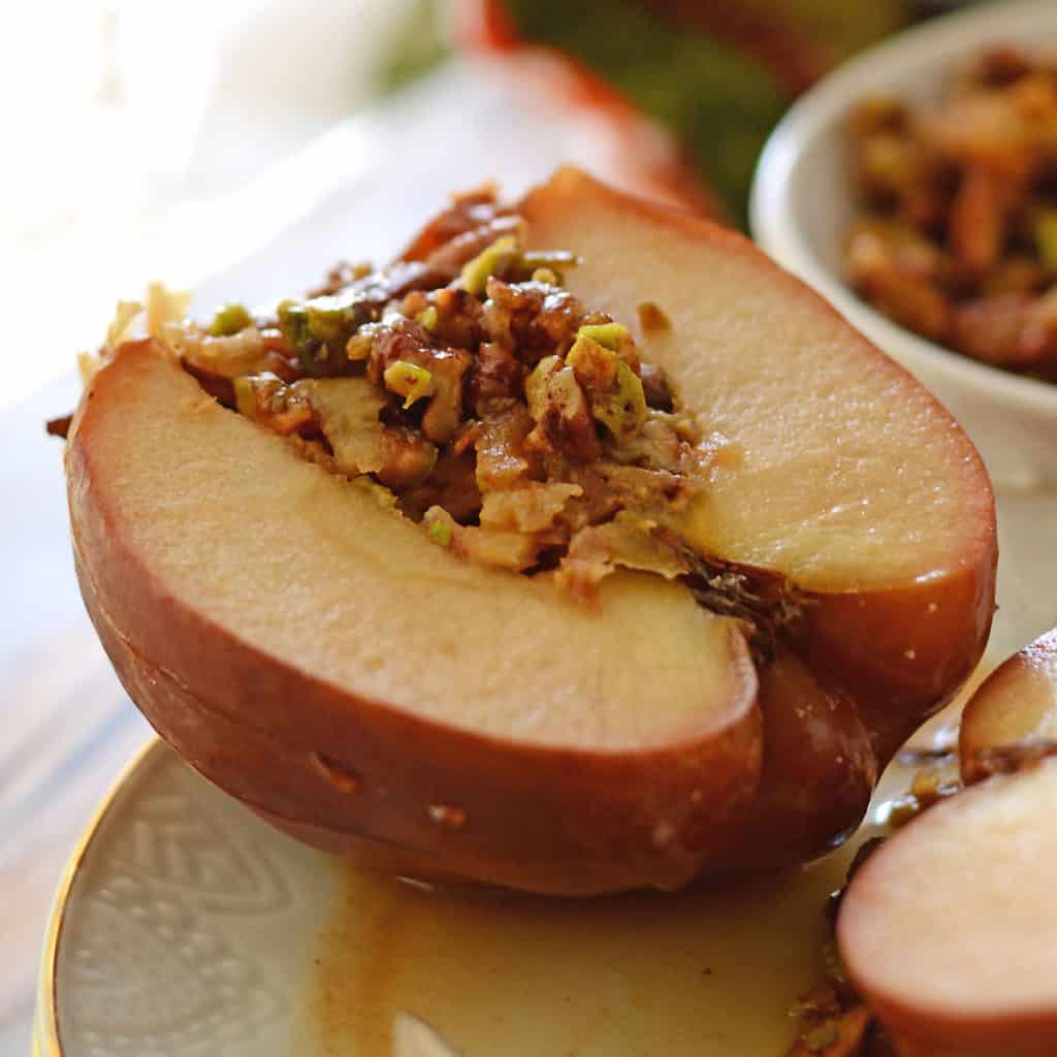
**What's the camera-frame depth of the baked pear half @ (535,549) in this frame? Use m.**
Maybe 0.179 meters.

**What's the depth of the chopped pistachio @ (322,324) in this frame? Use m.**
Maybe 0.191 meters.

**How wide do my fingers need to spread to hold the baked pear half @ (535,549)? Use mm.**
Roughly 73 millimeters.

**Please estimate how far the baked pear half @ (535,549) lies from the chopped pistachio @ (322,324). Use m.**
approx 0.028 meters

